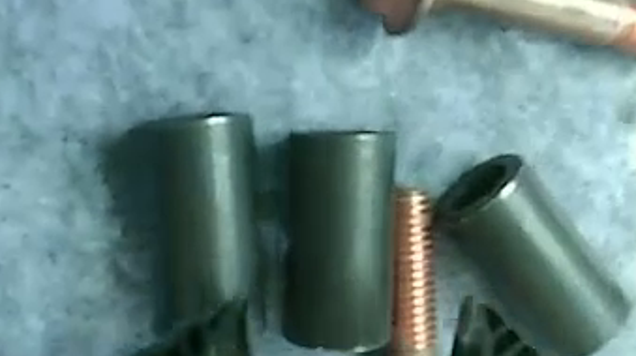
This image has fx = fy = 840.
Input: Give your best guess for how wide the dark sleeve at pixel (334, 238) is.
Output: 1.7 cm
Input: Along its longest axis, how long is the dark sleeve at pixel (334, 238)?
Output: 3.4 cm
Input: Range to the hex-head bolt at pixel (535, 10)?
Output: 13.7 cm
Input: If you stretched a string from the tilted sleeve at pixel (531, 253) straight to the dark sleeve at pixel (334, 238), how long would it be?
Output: 3.3 cm
